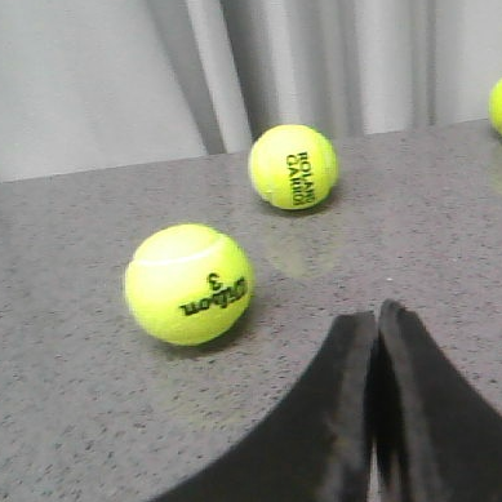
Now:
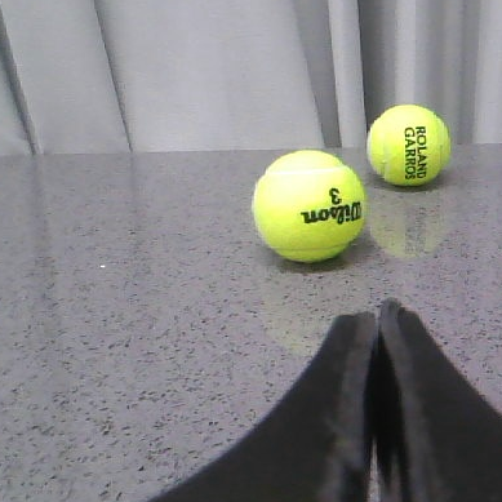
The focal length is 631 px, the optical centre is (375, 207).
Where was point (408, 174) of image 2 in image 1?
[296, 201]
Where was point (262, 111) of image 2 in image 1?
[132, 124]
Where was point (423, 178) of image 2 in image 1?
[313, 202]
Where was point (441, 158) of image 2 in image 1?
[329, 180]
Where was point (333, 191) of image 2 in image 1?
[212, 277]
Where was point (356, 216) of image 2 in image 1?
[242, 293]
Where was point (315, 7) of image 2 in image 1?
[174, 4]
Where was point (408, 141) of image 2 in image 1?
[291, 169]
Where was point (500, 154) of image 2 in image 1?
[390, 148]
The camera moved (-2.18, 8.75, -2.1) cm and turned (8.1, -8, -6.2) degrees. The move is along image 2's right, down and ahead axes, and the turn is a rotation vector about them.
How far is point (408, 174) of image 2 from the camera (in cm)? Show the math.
Match in image 1: (296, 201)
Lens distortion: small
Corrected for the turn = (296, 201) rotated by (-8.1, 8, 6.2) degrees = (380, 287)
Parallax in y = 287 - 174 = 113 px
Pixels from centre = 287 - 207 = 80 px
Depth = (focal length * move down - pixels from centre * move ahead) / parallax = (631 * 8.75 - 80 * (-2.1)) / 113 = (5521.25 - (-168)) / 113 = 5689.25 / 113 = 50.3 cm
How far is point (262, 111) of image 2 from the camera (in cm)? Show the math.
Match in image 1: (132, 124)
Lens distortion: small
Corrected for the turn = (132, 124) rotated by (-8.1, 8, 6.2) degrees = (236, 195)
Parallax in y = 195 - 111 = 84 px
Pixels from centre = 195 - 207 = -12 px
Depth = (focal length * move down - pixels from centre * move ahead) / parallax = (631 * 8.75 - (-12) * (-2.1)) / 84 = (5521.25 - 25.2) / 84 = 5496.05 / 84 = 65.4 cm
